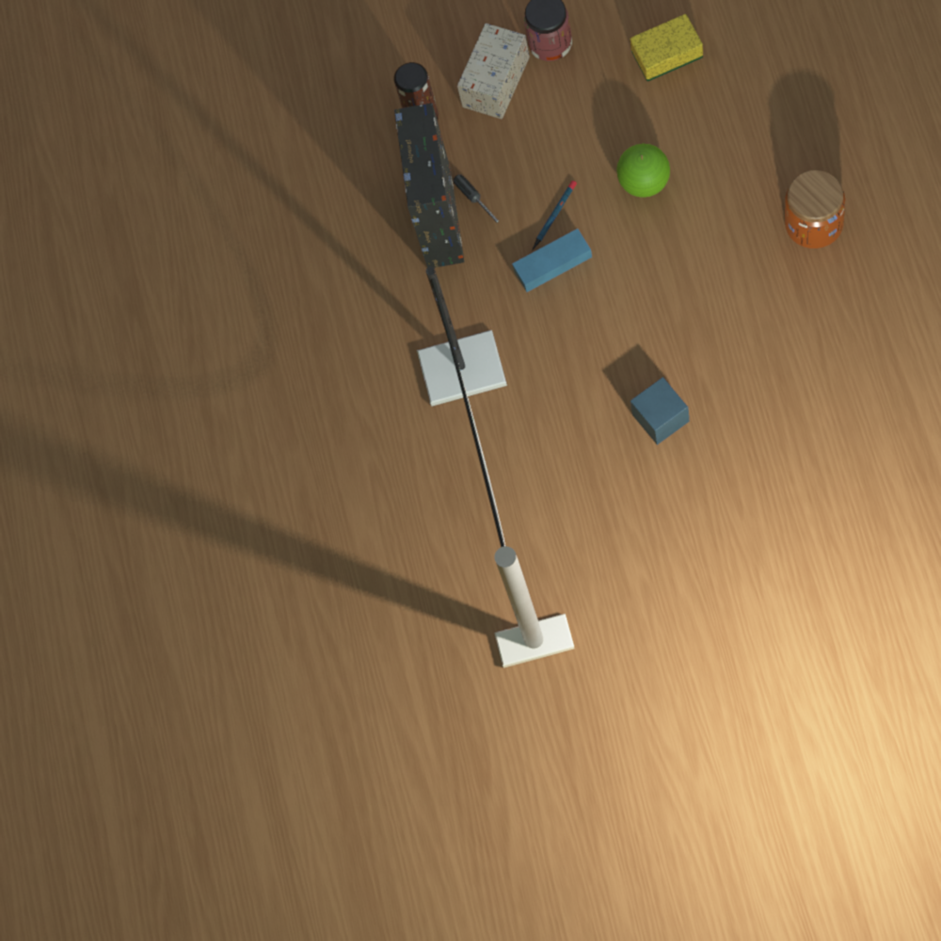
1. depth from camera for the pen at pixel 554,213
(Unit: meters)
about 3.59 meters
2. Please report the distance between the lens and the jar at pixel 548,29. (Unit: meters)
about 3.61 meters
3. Give me the depth of the box at pixel 429,185. (Unit: meters)
about 3.40 meters
4. Give the depth of the sponge at pixel 666,47 relative to the camera. (Unit: meters)
about 3.63 meters
5. Estimate the camera's range to the point at 219,743. (Unit: meters)
about 3.38 meters
6. How far is the point at 325,830 from me, looking through this camera? (Unit: meters)
about 3.31 meters
7. Say the depth of the point at 378,880. (Unit: meters)
about 3.28 meters
8. How far away from the viewer does the point at 637,263 sit? (Unit: meters)
about 3.56 meters
